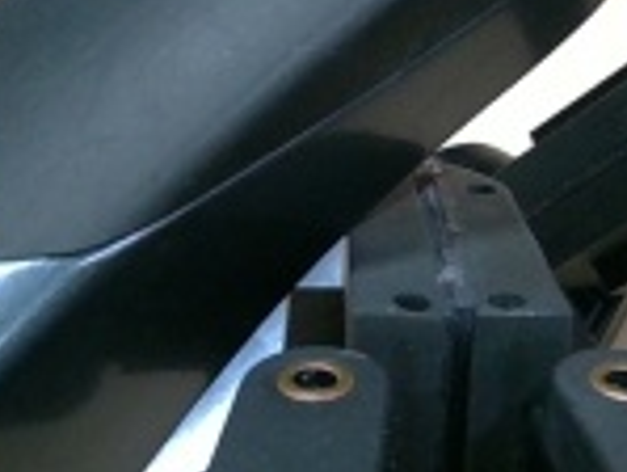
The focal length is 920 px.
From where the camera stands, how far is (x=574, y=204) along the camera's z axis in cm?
12.1

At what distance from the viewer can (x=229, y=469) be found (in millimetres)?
64

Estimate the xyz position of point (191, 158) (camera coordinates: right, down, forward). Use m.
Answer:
(-0.010, -0.007, 0.078)

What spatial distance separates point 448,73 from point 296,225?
0.066 ft

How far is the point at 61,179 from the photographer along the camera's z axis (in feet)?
0.26

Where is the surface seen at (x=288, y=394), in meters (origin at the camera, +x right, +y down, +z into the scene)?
(-0.002, 0.013, 0.073)

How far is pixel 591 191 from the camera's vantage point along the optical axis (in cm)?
12.0

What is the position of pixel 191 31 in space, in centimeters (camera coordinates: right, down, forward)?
(-1.1, -1.8, 8.1)

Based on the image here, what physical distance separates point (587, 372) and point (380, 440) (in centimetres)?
1.9

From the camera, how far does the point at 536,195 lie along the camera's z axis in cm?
12.2

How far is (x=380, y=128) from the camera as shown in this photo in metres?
0.08

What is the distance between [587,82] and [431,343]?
13.9cm

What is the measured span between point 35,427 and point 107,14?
0.121ft

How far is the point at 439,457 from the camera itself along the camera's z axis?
0.274ft

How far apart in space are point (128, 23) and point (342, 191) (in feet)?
0.08

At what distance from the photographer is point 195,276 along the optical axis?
0.08 m

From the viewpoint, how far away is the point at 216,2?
8.2 centimetres
